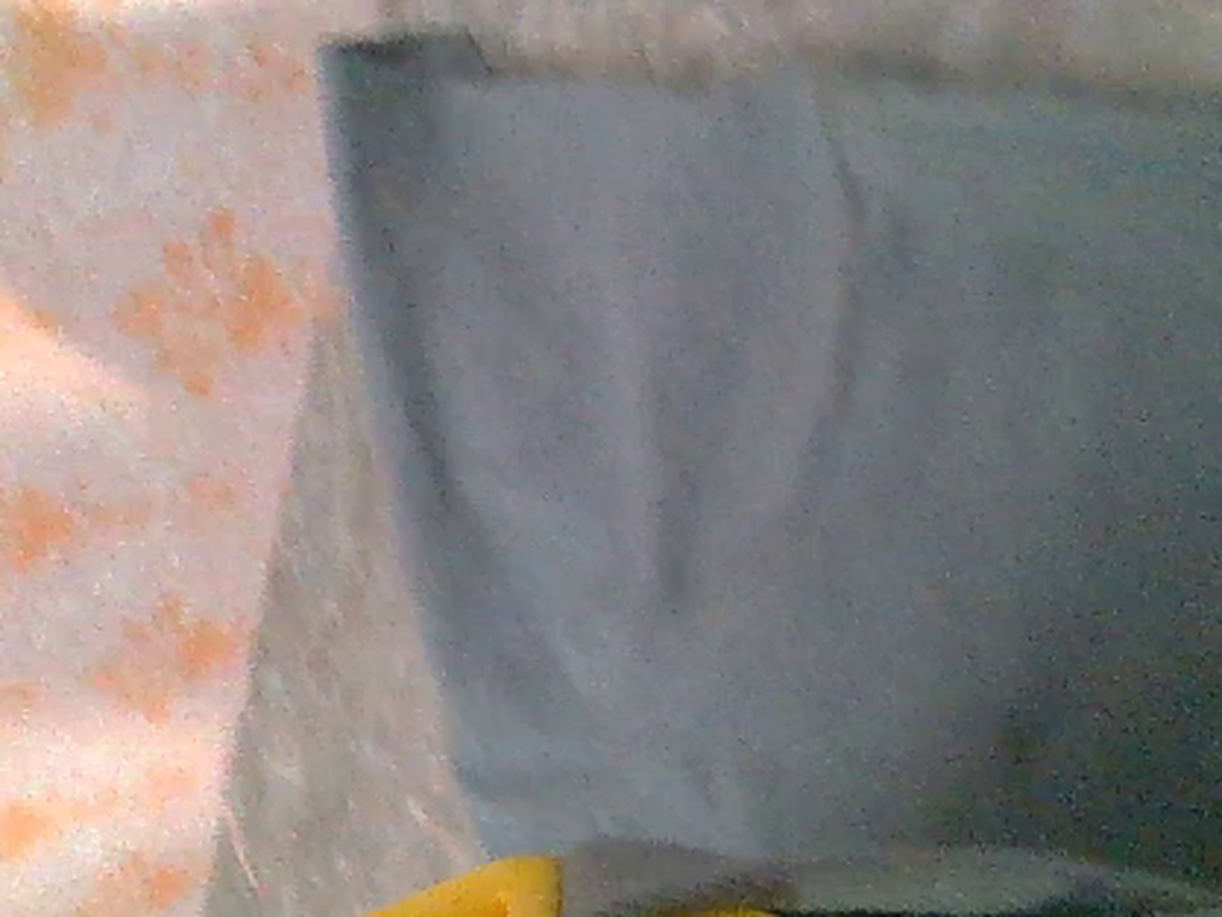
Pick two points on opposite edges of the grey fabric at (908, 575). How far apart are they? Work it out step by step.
Real size ≈ 13.9 cm
Opposite edges: (894, 839), (934, 87)
Size in the image = √((934 − 894)² + (839 − 87)²) = 753 px
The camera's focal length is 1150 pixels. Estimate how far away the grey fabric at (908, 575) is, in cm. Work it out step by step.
Depth = focal length × real size / size in the image = 1150 × 13.9 / 753 = 21.2 cm
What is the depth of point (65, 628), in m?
0.374
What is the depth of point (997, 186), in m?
0.185
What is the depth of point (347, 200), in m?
0.324
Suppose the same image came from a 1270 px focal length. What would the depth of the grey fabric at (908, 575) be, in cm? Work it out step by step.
Depth = focal length × real size / size in the image = 1270 × 13.9 / 753 = 23.4 cm
